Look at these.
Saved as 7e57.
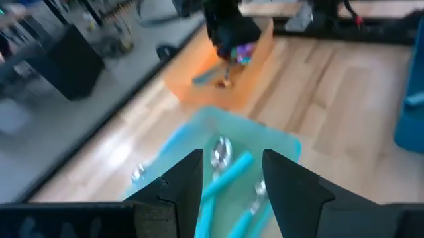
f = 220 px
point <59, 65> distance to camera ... 7 feet
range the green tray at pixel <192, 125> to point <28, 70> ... 10 feet
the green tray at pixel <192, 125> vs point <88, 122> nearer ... The green tray at pixel <192, 125>
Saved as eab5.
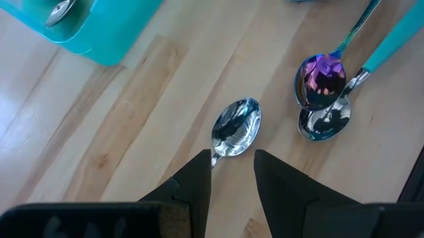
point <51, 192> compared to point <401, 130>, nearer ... Point <401, 130>
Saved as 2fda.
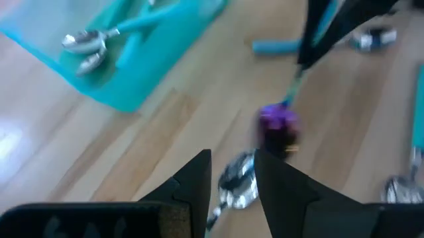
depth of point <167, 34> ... 1 foot
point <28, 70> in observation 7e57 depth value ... 8 feet
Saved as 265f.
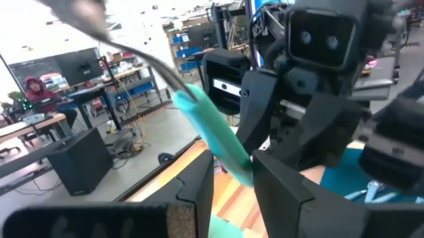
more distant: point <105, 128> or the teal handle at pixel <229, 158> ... Point <105, 128>
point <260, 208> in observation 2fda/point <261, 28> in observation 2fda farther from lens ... Point <261, 28> in observation 2fda
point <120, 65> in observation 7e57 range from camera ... 9 feet
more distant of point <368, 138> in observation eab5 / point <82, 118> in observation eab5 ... Point <82, 118> in observation eab5
